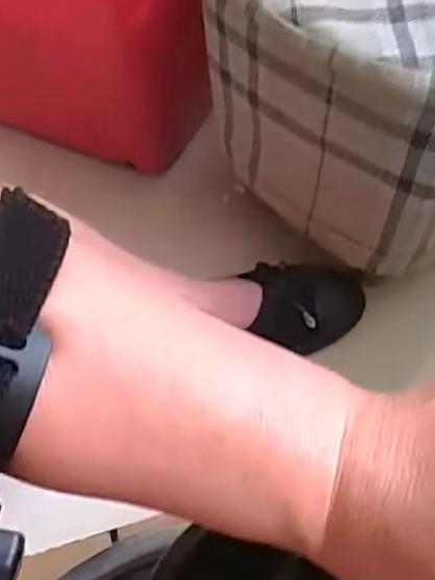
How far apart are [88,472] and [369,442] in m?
0.077

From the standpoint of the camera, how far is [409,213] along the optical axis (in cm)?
51.6

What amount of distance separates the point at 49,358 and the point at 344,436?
8.2cm

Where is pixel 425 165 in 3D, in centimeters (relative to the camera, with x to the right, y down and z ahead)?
(14.1, -8.2, 47.0)

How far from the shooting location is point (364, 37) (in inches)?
17.13

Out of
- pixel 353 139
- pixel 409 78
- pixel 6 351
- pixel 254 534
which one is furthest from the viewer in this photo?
pixel 353 139

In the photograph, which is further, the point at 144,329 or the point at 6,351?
the point at 144,329

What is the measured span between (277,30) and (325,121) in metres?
0.071

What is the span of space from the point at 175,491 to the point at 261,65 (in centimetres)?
39.9

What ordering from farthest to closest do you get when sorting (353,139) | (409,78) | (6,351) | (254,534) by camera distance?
(353,139) > (409,78) > (254,534) > (6,351)

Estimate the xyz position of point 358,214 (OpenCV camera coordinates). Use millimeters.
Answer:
(132, -68, 642)

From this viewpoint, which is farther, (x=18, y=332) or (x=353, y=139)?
(x=353, y=139)

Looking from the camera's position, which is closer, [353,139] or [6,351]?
[6,351]

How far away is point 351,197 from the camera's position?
0.632 m

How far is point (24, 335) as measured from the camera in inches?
6.50

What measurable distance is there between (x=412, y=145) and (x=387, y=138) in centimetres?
1.9

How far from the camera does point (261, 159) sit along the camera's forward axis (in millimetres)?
595

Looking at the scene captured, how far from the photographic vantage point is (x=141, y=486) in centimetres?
17.6

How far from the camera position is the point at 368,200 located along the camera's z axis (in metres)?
0.629

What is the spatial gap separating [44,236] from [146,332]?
0.121ft

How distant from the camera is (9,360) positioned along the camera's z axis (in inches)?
6.38

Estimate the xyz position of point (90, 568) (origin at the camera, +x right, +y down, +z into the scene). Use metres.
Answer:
(-0.088, 0.193, 0.444)

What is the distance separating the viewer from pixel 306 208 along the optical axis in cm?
58.7
